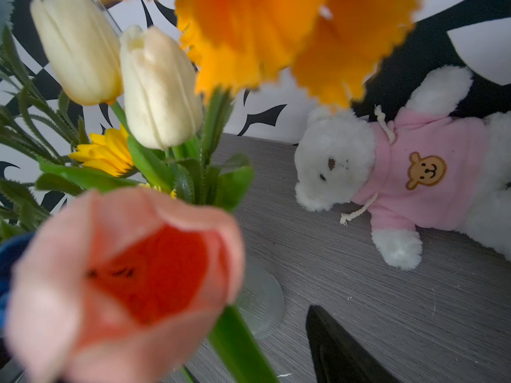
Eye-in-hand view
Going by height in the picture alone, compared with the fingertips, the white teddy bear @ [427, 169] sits higher.
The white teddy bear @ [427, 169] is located 270mm from the end effector's fingertips.
